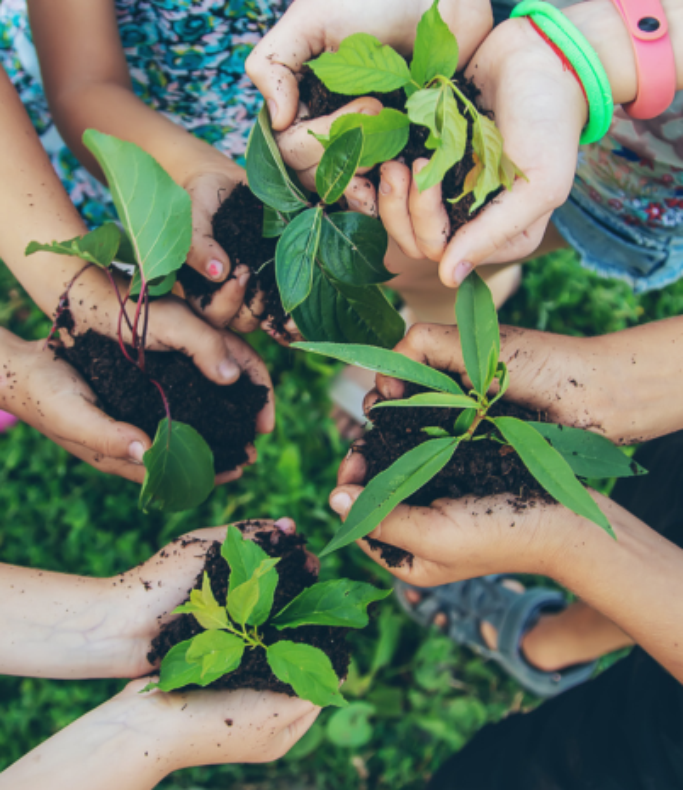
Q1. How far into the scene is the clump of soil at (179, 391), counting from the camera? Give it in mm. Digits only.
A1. 408

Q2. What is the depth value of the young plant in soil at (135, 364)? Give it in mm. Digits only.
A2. 400

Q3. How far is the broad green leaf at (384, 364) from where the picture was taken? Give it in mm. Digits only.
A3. 314

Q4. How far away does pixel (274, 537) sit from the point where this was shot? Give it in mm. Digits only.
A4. 412

